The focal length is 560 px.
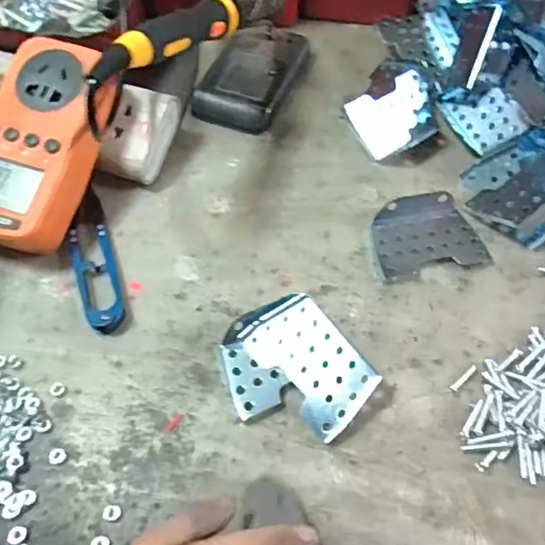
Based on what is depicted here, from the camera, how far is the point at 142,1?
47.2cm

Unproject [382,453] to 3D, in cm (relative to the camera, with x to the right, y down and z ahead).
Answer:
(5.5, 9.2, 28.2)

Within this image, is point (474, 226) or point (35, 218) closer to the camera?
point (35, 218)

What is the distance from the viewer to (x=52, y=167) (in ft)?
1.07

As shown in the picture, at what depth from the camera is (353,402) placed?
0.29 m

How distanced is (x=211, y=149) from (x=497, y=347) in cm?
23.2

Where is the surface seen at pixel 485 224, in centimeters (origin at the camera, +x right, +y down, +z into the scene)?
(13.8, -3.1, 36.2)

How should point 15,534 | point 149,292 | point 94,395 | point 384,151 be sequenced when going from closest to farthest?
point 15,534, point 94,395, point 149,292, point 384,151

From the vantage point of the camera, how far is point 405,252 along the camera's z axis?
13.56 inches

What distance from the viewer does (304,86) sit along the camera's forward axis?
440mm

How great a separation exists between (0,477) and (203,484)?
9.7 cm

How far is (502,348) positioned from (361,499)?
11.8 cm

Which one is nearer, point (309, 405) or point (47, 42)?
point (309, 405)

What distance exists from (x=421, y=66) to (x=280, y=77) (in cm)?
11.0

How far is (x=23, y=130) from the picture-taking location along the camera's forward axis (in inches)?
13.20

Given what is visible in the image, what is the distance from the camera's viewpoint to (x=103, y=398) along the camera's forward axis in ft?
0.98

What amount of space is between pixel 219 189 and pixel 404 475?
21.5cm

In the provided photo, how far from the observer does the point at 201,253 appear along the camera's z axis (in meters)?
0.35

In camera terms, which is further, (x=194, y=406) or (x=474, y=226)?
(x=474, y=226)

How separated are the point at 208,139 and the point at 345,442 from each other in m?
0.24

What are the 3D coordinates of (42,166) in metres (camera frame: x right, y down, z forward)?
(-0.133, -0.061, 0.328)

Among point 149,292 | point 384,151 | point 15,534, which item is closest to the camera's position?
point 15,534

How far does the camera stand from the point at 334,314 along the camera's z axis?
32.8 cm
